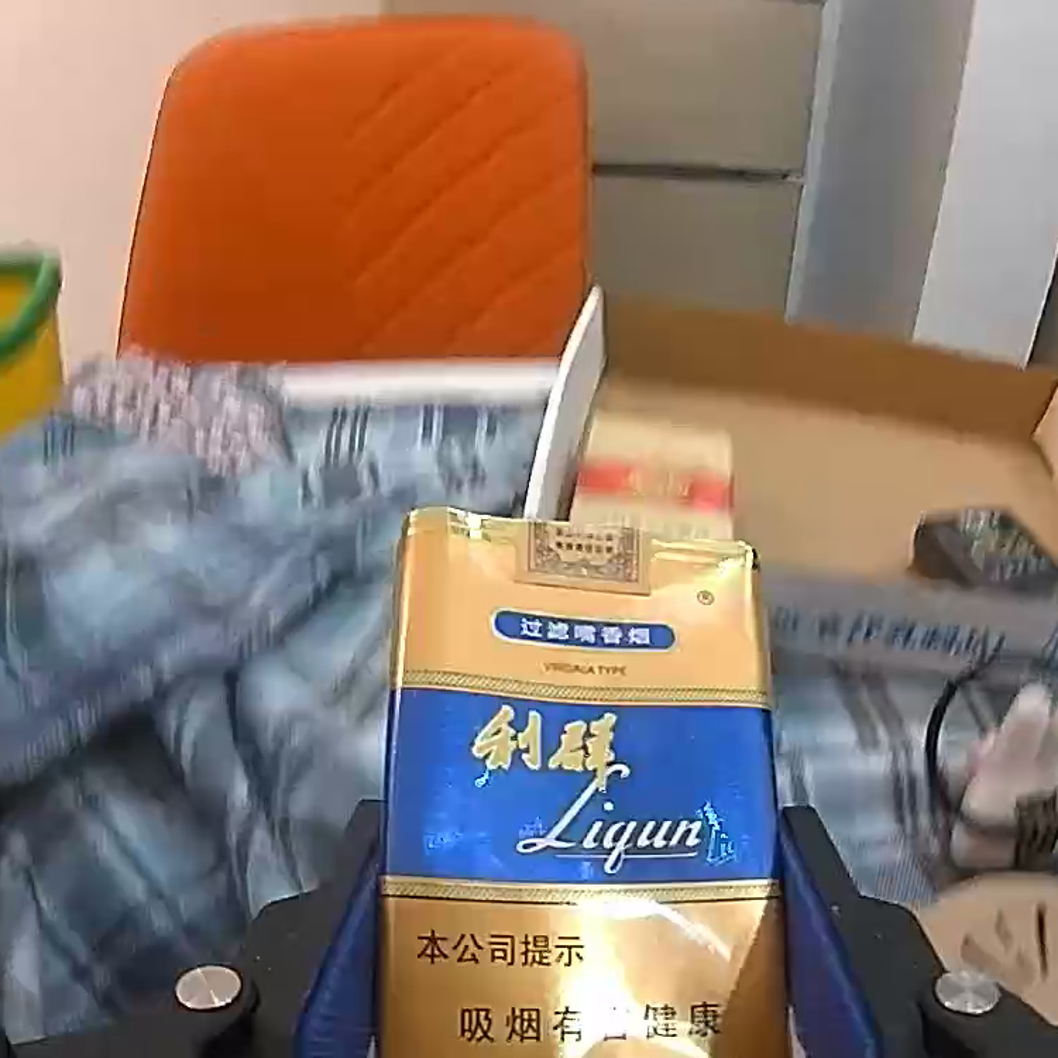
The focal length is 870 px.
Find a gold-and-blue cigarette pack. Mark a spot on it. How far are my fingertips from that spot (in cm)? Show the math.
Where the fingertips would meet: pixel (576, 826), depth ≈ 13.1 cm
Gold-and-blue cigarette pack: pixel (577, 896), depth ≈ 10.2 cm
Forward = object depth - fingertip depth = 10.2 - 13.1 = -2.9 cm
Right of the fingertips ≈ 0.0 cm
Down from the fingertips ≈ 0.1 cm
Distance = √(forward² + right² + down²) = √((-2.9)² + 0.0² + 0.1²) = 2.9 cm
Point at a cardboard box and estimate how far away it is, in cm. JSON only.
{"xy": [851, 432], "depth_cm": 38.1}
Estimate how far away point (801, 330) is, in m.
0.381
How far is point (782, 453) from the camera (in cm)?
36.3
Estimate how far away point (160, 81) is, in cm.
116.5
